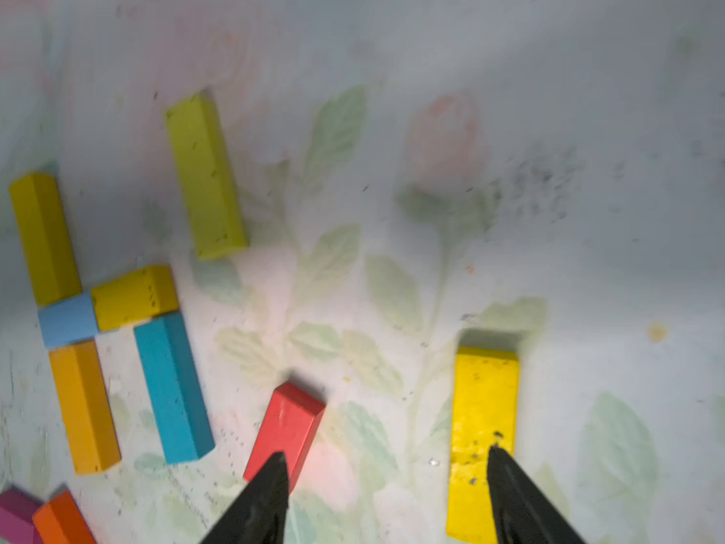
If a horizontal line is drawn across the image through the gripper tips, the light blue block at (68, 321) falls above it.
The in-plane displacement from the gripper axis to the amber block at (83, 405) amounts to 22 centimeters to the left and 10 centimeters down.
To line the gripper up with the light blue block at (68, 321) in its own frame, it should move 23 centimeters to the left and 5 centimeters down.
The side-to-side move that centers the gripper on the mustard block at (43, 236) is 25 centimeters to the left.
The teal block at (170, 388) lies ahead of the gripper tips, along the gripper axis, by 10 centimeters.
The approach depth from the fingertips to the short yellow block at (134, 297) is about 13 centimeters.
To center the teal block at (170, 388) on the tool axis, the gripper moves 14 centimeters to the left and 7 centimeters down.
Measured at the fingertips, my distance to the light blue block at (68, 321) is 27 centimeters.
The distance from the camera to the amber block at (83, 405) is 24 centimeters.
